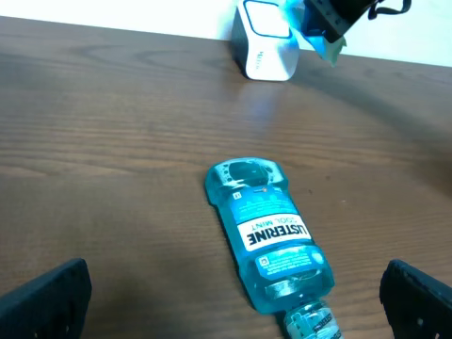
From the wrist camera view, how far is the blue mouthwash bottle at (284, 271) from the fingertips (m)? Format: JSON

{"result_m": 0.127}

